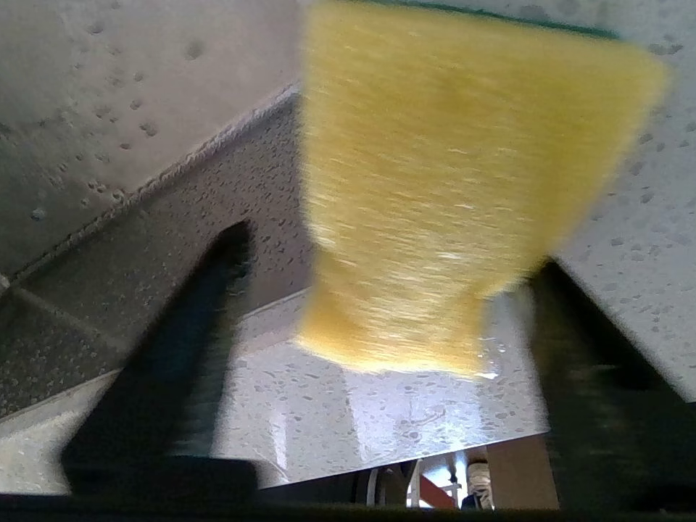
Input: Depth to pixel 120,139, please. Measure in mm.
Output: 357 millimetres
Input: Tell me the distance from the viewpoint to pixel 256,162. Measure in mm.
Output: 285 millimetres
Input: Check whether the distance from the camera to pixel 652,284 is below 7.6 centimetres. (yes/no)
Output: no
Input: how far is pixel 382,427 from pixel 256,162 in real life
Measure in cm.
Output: 17.2 centimetres
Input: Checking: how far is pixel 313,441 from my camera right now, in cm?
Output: 21.7 centimetres
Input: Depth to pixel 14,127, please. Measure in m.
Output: 0.367 metres
